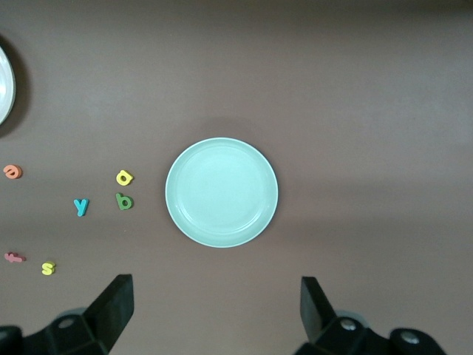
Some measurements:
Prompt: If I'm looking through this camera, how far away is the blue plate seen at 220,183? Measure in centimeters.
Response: ~52.2 centimeters

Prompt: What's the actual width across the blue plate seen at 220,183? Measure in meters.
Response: ~0.198 meters

